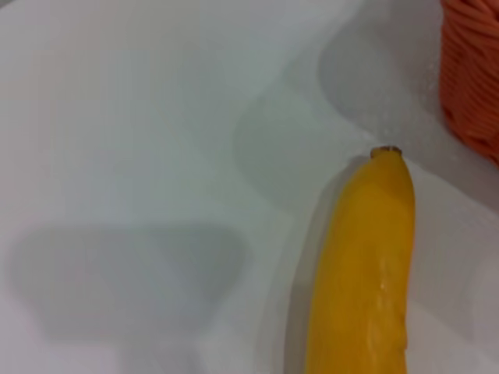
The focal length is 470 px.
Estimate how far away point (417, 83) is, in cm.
26.5
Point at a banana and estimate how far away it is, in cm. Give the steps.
Position in the image: (362, 266)
Endpoints: (320, 259), (410, 264)
Size in pixels = √((410 − 320)² + (264 − 259)²) = 90 px
Actual size ≈ 3.6 cm
Distance from the camera = focal length × actual size ÷ size in pixels = 470 × 3.6 ÷ 90 = 18.8 cm
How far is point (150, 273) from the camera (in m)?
0.219
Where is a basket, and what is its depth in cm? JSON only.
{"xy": [472, 70], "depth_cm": 19.1}
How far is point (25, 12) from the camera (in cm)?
27.4
